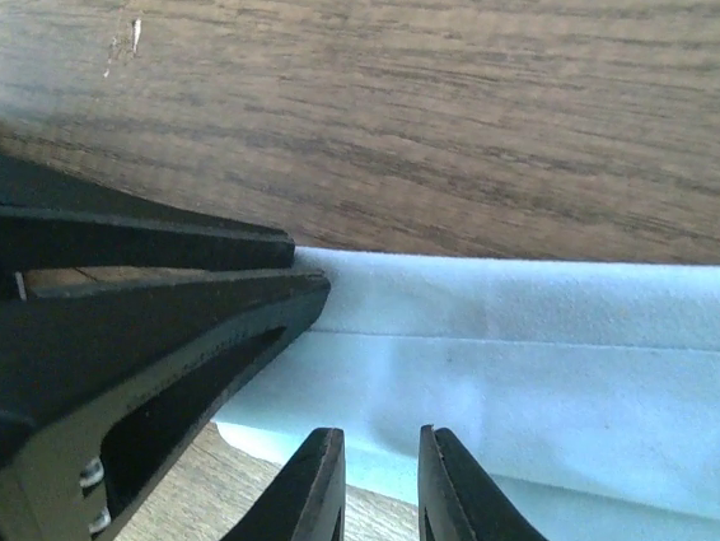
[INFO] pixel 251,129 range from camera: 0.14 m.
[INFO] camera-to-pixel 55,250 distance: 0.09 m.
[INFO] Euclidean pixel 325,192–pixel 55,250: 0.07 m.
